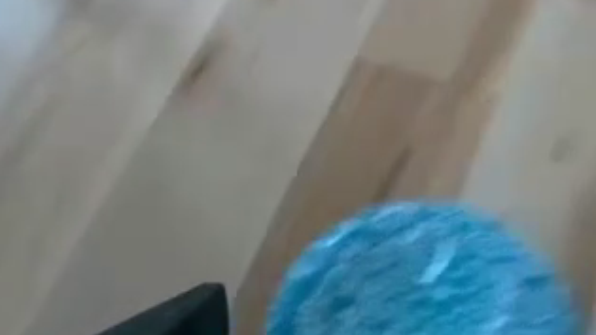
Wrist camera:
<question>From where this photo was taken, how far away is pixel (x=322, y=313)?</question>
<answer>12.0 centimetres</answer>
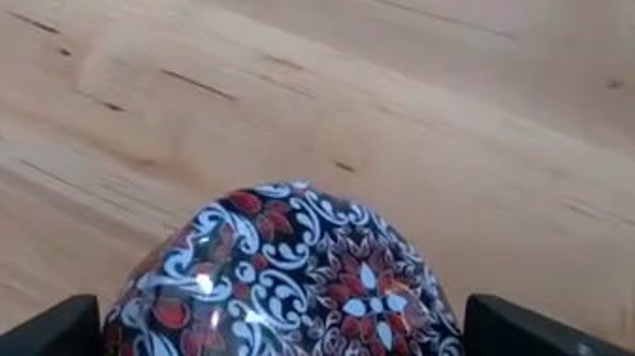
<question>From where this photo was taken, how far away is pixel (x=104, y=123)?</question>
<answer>14.5 centimetres</answer>
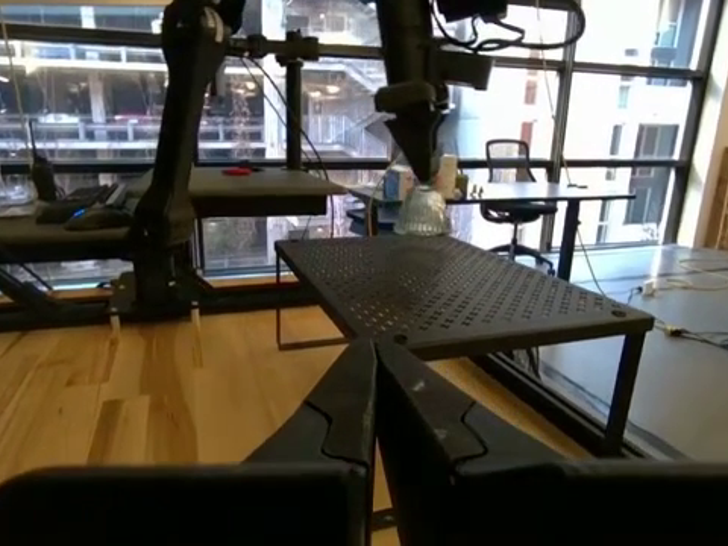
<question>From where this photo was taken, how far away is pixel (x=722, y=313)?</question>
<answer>319.0 centimetres</answer>
